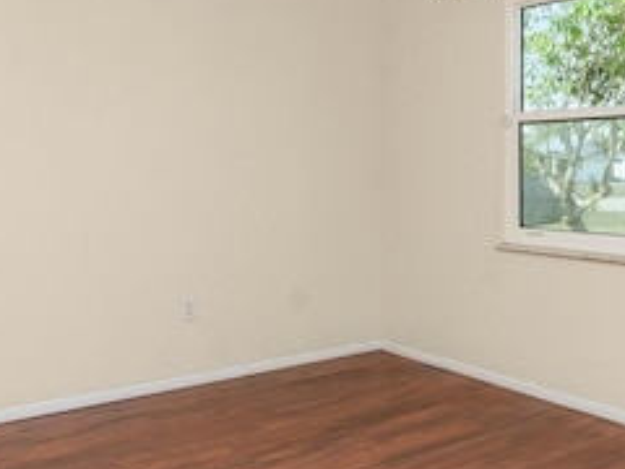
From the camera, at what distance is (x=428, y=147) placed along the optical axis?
4690mm

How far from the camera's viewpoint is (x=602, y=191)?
149 inches

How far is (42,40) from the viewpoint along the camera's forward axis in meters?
3.77

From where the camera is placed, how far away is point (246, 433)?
3.59 meters

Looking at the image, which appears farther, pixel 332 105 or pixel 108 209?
pixel 332 105

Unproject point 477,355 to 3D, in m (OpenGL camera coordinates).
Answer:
(0.96, -0.68, -4.40)

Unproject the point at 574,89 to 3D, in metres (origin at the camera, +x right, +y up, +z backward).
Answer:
(1.40, 0.77, -3.89)

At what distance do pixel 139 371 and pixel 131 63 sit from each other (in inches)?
63.6

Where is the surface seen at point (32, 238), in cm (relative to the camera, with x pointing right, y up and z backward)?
(-133, 0, -384)

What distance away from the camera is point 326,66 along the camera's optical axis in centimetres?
474

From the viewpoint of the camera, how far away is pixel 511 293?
4166 millimetres

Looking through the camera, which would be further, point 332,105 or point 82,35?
point 332,105

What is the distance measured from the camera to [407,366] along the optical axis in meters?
4.69

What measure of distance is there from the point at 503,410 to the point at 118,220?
2.19m

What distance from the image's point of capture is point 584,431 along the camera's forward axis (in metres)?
3.49

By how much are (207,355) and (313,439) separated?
1.11 metres

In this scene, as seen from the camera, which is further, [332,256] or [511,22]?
[332,256]

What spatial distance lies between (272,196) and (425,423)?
165 centimetres

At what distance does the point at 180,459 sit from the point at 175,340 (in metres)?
1.08

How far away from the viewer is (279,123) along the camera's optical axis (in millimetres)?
4585

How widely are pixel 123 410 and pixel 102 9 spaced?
2017mm
